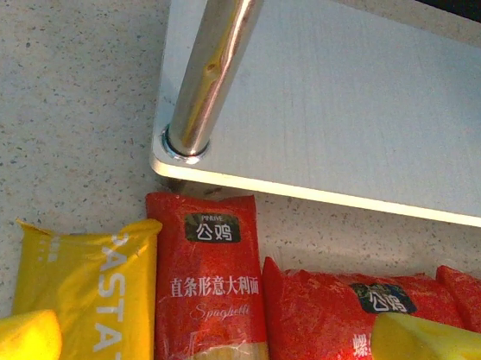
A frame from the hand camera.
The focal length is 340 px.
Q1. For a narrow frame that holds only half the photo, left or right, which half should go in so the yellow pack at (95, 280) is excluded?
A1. right

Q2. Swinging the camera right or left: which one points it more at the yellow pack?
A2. left

